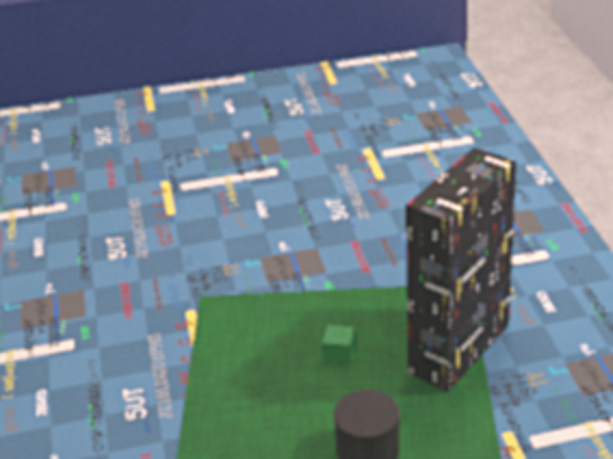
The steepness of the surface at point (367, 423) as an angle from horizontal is 1°.
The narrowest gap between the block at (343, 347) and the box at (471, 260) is 0.047 m.
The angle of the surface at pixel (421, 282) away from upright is 0°.
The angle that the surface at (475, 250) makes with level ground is 90°.
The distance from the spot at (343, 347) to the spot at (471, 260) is 0.136 m.
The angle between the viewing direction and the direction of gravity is 54°.
